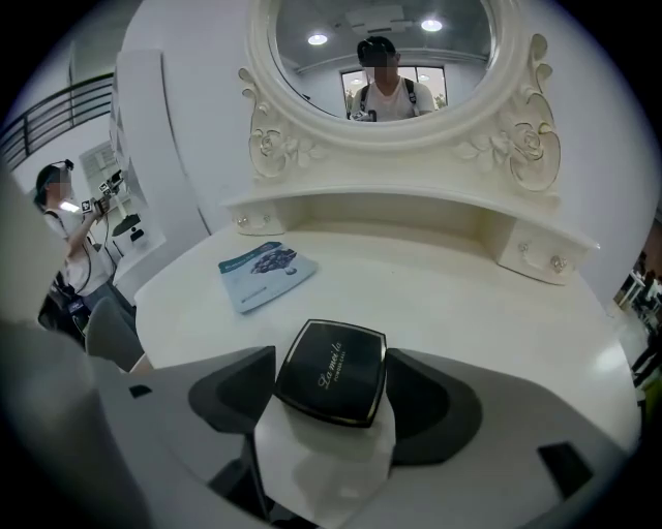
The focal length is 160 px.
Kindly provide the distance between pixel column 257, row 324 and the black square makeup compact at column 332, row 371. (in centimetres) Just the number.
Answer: 9.7
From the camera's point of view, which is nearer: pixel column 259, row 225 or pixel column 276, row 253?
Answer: pixel column 276, row 253
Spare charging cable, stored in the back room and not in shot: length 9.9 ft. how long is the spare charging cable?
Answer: The spare charging cable is 9.9 ft long.
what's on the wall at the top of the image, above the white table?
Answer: a mirror in an ornate white frame
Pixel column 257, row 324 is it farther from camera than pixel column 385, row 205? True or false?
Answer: False
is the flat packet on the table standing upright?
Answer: No, it's lying flat on the table.
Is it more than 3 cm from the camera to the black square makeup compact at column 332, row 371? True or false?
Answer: True
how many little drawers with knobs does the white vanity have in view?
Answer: two
